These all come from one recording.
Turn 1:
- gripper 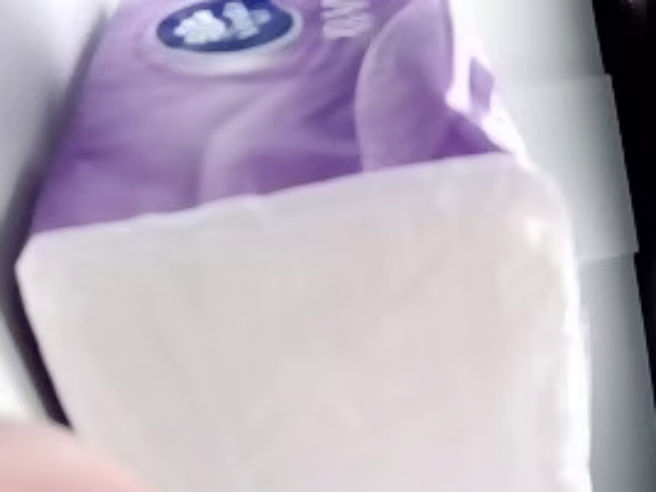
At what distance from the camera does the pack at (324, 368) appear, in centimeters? Approximately 12.4 centimetres.
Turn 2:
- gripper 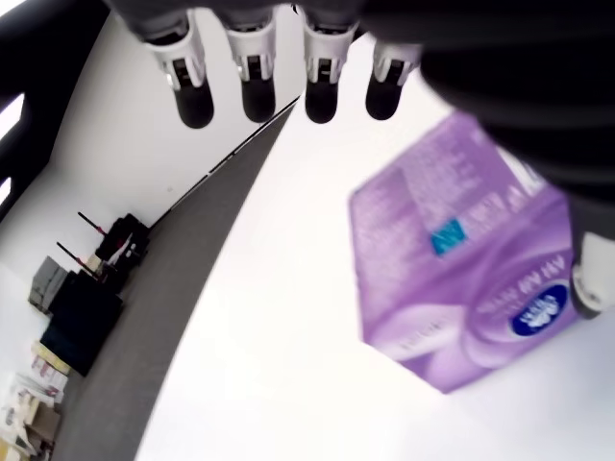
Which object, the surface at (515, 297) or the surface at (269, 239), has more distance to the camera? The surface at (269, 239).
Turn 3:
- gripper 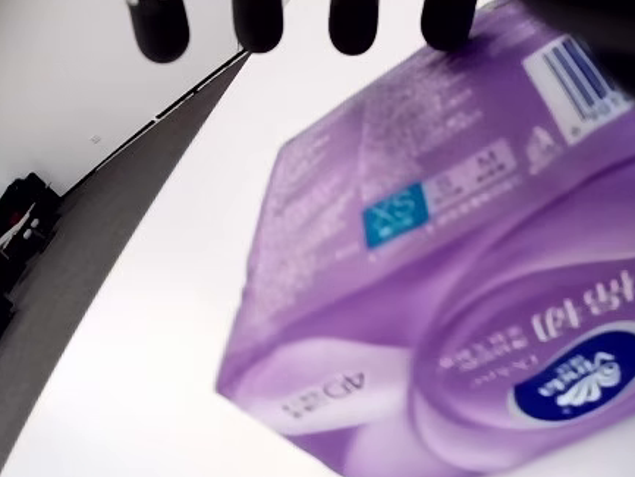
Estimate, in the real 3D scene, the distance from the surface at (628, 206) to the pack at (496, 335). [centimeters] Approximately 3.3 centimetres.
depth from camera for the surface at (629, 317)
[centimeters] Approximately 10.3 centimetres.
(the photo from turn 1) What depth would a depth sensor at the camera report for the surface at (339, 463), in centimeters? Approximately 13.2 centimetres.
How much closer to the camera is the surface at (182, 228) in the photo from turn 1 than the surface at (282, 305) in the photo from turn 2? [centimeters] 24.0 centimetres.
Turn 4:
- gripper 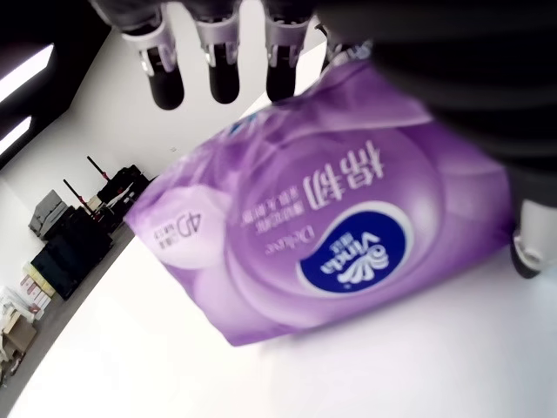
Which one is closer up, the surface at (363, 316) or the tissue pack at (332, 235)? The tissue pack at (332, 235).
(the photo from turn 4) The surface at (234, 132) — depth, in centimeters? Approximately 9.0 centimetres.
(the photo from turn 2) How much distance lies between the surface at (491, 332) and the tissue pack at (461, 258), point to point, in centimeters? Approximately 3.8 centimetres.
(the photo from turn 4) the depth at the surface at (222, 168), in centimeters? Approximately 9.0 centimetres.
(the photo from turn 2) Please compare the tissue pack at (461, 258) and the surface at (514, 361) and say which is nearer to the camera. The tissue pack at (461, 258).
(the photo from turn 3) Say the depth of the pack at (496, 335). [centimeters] Approximately 10.5 centimetres.
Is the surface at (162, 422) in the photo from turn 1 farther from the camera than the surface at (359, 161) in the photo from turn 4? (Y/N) Y.
